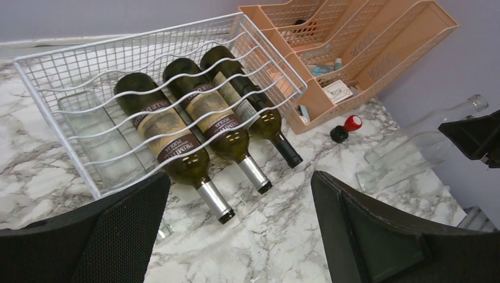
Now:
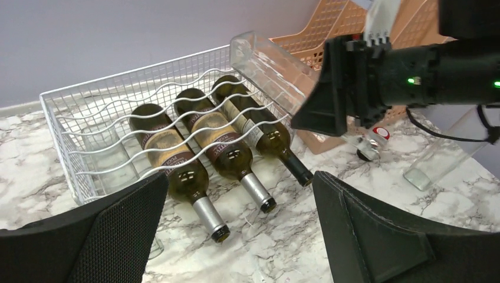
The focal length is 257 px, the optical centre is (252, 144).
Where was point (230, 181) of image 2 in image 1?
[222, 160]
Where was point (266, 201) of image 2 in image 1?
[264, 185]
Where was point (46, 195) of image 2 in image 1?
[17, 175]
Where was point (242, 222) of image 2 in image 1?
[237, 201]
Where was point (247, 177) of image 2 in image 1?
[246, 161]
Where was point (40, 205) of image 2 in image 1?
[12, 187]
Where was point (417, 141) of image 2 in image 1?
[375, 125]
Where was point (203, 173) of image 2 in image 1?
[206, 157]
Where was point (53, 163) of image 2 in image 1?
[15, 135]
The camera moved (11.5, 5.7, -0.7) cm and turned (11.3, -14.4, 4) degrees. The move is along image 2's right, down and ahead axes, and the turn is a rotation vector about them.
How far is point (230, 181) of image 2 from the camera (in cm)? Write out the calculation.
Same point in image 1: (222, 160)
Lens distortion: small
Corrected for the turn = (222, 160) rotated by (-11.3, 14.4, -4) degrees = (290, 212)
Parallax in x = 290 - 230 = 60 px
Pixels from centre = 290 - 252 = 38 px
Depth = (focal length * move right - pixels from centre * move ahead) / parallax = (257 * 11.5 - 38 * (-0.7)) / 60 = (2955.5 - (-26.6)) / 60 = 2982.1 / 60 = 49.7 cm
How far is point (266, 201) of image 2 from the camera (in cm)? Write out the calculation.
Same point in image 1: (264, 185)
Lens distortion: small
Corrected for the turn = (264, 185) rotated by (-11.3, 14.4, -4) degrees = (339, 240)
Parallax in x = 339 - 266 = 73 px
Pixels from centre = 339 - 252 = 87 px
Depth = (focal length * move right - pixels from centre * move ahead) / parallax = (257 * 11.5 - 87 * (-0.7)) / 73 = (2955.5 - (-60.9)) / 73 = 3016.4 / 73 = 41.3 cm
